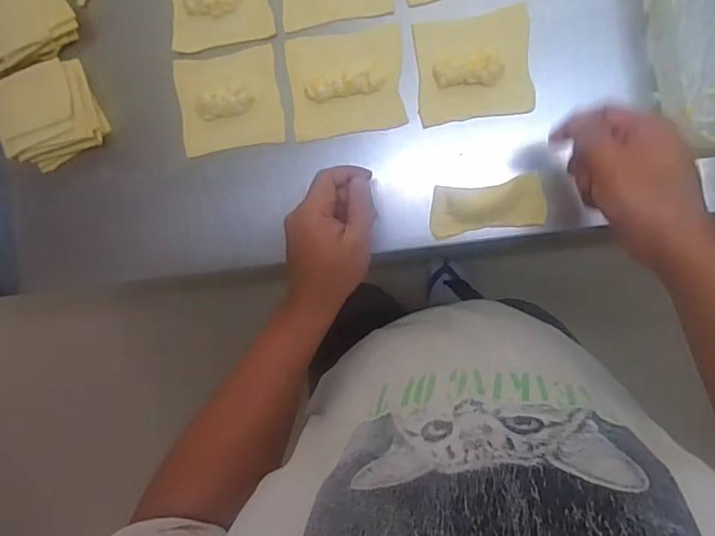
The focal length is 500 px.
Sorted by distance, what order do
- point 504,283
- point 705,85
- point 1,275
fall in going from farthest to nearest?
point 504,283 → point 1,275 → point 705,85

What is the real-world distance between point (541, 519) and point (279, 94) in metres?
0.437

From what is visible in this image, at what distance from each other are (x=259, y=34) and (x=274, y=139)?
4.17 inches

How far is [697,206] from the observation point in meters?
0.330

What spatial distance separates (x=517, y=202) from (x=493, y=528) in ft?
1.030

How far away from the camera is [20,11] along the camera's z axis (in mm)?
526

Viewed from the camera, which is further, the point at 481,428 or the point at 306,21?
the point at 306,21

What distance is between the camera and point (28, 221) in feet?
1.939

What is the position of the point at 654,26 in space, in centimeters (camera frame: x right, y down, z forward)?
(26.8, -21.8, 44.9)

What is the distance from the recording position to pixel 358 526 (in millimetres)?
252

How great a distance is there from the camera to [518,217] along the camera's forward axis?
48.5 centimetres

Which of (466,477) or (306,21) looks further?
(306,21)

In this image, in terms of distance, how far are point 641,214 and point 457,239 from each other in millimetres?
191

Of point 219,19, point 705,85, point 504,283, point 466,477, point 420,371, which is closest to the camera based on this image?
point 466,477

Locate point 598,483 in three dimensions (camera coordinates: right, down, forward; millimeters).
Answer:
(124, 110, 255)

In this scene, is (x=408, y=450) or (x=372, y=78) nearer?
(x=408, y=450)

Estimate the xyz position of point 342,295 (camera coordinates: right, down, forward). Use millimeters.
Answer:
(-14, 24, 437)

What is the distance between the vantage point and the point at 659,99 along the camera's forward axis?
0.461m

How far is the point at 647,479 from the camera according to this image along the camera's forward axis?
0.251 meters

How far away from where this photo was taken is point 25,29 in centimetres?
52.7

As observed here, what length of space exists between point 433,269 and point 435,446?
3.604 feet

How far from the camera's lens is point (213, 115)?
51.7 centimetres

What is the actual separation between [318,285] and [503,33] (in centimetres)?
29.9
